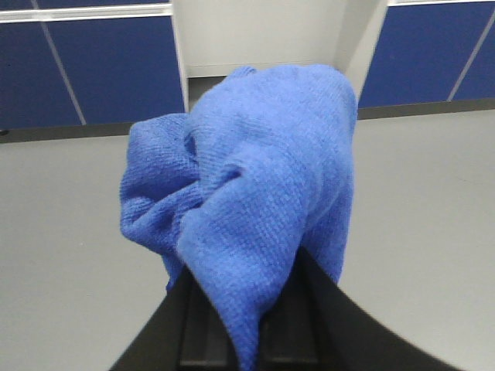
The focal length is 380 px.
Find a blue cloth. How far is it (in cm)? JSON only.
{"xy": [236, 182], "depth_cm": 9.2}
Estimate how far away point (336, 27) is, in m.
1.69
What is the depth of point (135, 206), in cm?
12.2
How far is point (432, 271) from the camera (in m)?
1.20
